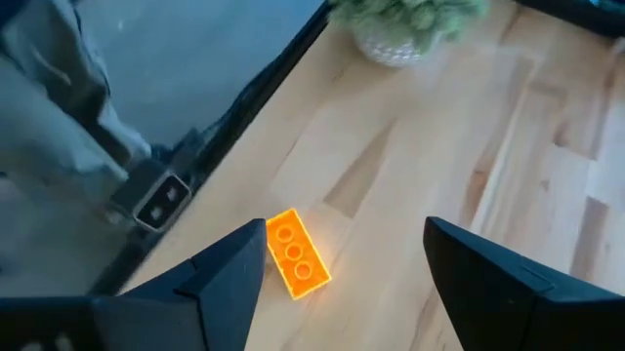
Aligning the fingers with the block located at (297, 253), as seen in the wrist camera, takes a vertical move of 88 mm down.
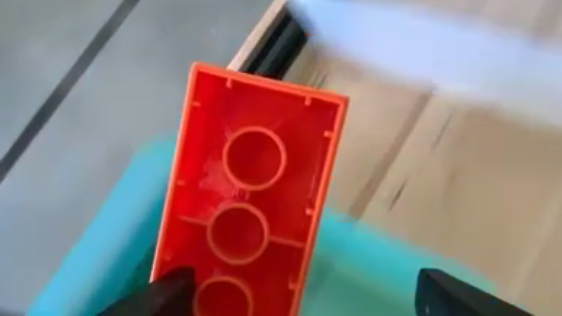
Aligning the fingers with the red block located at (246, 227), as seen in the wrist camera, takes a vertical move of 15 mm up.
